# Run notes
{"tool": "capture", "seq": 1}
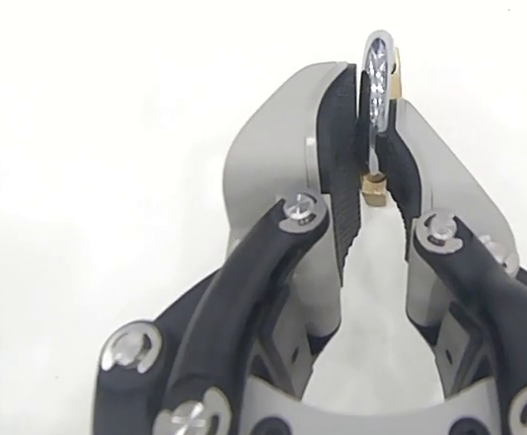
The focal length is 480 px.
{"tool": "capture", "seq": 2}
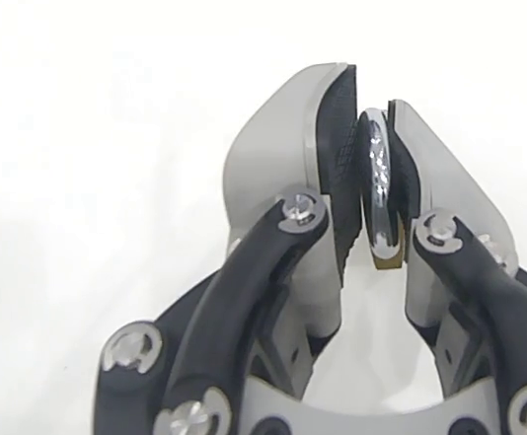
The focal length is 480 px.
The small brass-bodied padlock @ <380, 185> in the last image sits 11 centimeters from the camera.
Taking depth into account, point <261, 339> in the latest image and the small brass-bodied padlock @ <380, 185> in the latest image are 4 centimeters apart.
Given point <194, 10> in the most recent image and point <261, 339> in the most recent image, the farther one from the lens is point <194, 10> in the most recent image.
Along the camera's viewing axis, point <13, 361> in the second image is 18 centimeters out.
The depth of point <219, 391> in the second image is 7 centimeters.
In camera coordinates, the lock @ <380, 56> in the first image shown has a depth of 11 centimeters.
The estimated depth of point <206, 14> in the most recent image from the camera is 18 centimeters.
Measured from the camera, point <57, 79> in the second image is 18 centimeters away.
